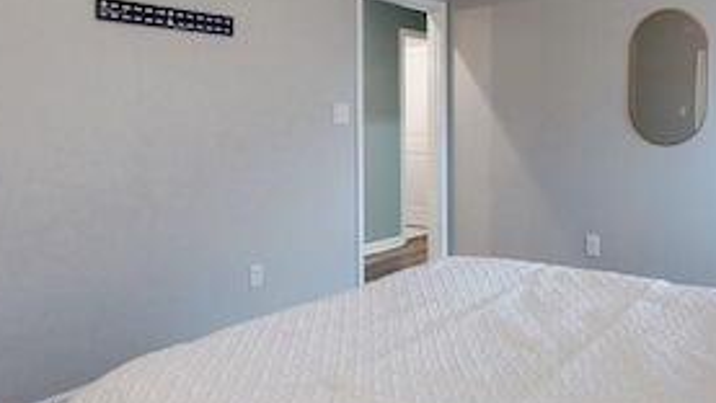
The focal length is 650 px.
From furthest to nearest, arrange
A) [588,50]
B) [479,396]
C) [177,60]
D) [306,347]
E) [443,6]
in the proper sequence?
1. [443,6]
2. [588,50]
3. [177,60]
4. [306,347]
5. [479,396]

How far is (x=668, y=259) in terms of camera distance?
3.49m

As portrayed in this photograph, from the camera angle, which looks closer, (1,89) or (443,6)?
(1,89)

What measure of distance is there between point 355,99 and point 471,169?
103 cm

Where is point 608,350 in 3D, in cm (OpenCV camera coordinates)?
(58, 34, 146)

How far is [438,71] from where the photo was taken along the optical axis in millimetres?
4416

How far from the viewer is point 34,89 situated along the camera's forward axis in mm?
2735

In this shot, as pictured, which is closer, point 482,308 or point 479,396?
point 479,396

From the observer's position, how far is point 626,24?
349 centimetres

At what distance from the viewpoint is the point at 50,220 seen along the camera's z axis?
2.83 meters

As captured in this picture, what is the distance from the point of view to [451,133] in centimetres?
449

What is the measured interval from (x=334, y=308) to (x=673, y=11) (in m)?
2.66

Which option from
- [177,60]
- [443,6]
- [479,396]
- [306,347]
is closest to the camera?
[479,396]

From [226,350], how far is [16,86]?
1633 millimetres

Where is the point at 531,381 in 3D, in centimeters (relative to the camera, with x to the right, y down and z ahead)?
(37, 37, 135)

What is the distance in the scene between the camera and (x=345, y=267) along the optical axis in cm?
397

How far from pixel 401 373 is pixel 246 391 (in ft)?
1.00

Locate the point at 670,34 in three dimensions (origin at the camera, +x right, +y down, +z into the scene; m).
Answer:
(1.77, -0.94, 3.31)

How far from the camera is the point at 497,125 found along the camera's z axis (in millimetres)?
4224

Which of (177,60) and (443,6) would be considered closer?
(177,60)

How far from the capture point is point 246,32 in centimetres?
335

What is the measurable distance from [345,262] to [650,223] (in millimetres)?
1792

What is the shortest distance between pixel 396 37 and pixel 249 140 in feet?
9.36
